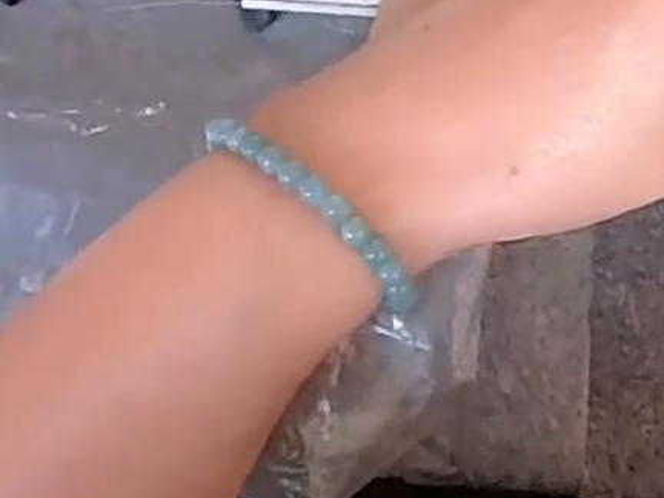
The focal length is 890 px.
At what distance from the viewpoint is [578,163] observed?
16.6cm

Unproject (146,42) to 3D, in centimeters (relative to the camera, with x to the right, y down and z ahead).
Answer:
(-4.9, -5.5, 23.2)

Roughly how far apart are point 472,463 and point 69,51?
0.149 metres

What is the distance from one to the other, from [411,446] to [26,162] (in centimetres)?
12.0

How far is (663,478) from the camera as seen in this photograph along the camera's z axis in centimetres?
22.7

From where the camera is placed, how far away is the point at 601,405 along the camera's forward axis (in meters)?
0.227

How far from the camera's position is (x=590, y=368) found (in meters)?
0.227

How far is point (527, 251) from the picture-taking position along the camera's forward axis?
225mm

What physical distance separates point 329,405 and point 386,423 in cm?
1.5

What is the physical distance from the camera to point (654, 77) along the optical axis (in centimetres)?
16.2

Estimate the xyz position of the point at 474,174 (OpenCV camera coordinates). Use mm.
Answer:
(27, -14, 166)

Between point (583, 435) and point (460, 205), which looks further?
point (583, 435)

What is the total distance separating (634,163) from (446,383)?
0.081m

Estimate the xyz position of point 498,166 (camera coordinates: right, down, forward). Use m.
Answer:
(0.032, -0.016, 0.165)

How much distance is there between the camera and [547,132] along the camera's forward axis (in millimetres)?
164

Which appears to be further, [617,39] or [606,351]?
[606,351]

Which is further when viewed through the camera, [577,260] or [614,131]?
[577,260]

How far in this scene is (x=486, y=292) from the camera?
22.6cm

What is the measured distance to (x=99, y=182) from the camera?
22.6cm

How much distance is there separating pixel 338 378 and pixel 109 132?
0.085 meters

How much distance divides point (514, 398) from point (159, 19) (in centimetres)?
13.5
